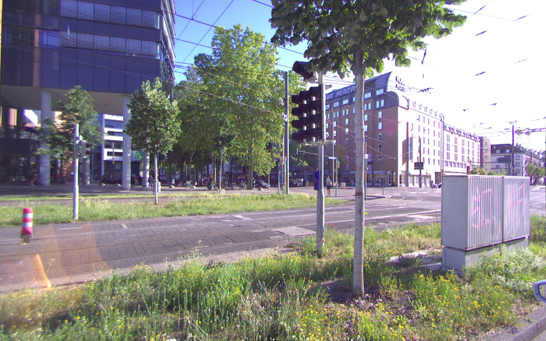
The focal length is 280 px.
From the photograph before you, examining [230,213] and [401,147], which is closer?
[230,213]

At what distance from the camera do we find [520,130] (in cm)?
2369

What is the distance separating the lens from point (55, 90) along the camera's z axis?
2919 cm

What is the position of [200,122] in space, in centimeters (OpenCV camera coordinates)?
(-891, -567, 3323)

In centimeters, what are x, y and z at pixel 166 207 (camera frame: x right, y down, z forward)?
(-527, 160, 1361)

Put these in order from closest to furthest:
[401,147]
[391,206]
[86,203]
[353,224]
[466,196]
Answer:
1. [466,196]
2. [353,224]
3. [86,203]
4. [391,206]
5. [401,147]

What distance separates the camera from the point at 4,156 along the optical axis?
1349 inches

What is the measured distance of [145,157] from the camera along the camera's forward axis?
39.2 metres

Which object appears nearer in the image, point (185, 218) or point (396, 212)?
point (185, 218)

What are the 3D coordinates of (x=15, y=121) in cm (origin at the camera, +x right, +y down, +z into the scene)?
(-3299, -622, 3561)

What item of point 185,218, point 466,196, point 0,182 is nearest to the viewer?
point 466,196

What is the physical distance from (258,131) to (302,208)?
21598 mm

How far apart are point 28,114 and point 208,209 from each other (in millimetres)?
49724

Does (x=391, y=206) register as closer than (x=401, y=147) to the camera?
Yes

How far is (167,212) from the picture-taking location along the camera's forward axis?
38.9 feet

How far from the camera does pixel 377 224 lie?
9647 millimetres

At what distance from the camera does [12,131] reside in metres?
35.7

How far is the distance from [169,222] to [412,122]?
255 feet

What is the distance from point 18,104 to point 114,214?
37.6 metres

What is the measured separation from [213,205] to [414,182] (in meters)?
74.1

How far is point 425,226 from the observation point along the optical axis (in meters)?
8.50

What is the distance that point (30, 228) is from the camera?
8336mm

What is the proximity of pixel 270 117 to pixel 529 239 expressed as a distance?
2845 cm
